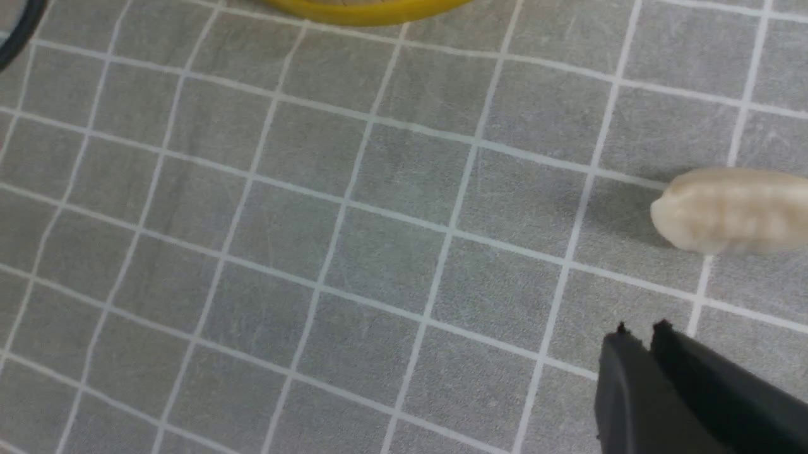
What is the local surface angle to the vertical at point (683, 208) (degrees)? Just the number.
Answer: 65
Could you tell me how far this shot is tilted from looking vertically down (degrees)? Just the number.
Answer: 17
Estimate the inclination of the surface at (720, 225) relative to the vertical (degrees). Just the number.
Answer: 41
